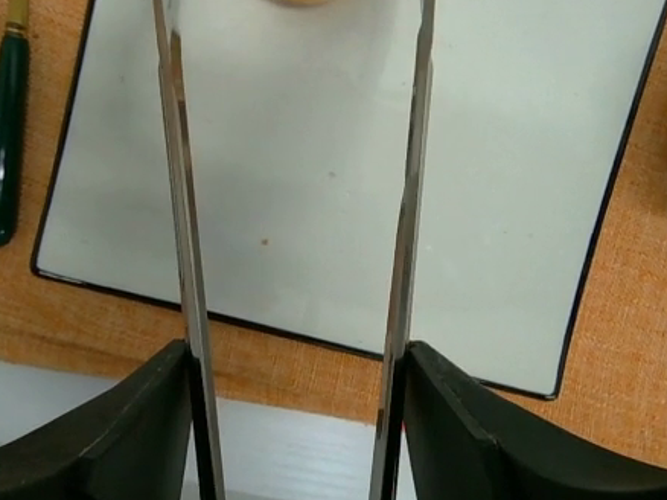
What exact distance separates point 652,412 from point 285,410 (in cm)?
16.1

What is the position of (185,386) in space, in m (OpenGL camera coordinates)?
(-0.033, -0.030, -0.132)

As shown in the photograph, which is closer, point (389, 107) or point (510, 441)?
point (510, 441)

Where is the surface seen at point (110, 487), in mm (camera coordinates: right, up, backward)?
(-31, -33, -81)

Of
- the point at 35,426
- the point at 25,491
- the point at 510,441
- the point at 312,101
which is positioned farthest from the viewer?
the point at 35,426

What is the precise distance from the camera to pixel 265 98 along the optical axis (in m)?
0.236

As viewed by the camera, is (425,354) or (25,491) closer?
(25,491)

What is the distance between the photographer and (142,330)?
0.774 ft

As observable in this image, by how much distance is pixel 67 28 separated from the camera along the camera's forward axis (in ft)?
0.754

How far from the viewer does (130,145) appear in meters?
0.230

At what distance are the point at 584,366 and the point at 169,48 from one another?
0.708 ft

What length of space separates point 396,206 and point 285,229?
1.80 inches

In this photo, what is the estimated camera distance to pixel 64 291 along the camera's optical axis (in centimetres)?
23.9

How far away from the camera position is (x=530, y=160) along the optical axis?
243 mm

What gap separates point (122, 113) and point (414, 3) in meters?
0.121

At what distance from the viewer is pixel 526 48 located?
240 millimetres

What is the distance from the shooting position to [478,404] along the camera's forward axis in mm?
100

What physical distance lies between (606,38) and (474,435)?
20.7 centimetres

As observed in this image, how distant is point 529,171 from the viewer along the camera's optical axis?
244 millimetres

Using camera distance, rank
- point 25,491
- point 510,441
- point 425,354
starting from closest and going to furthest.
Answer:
point 25,491, point 510,441, point 425,354

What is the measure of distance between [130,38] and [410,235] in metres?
0.133

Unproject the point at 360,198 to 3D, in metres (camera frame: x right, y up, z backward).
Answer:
(0.010, 0.020, -0.242)

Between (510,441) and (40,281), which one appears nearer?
(510,441)
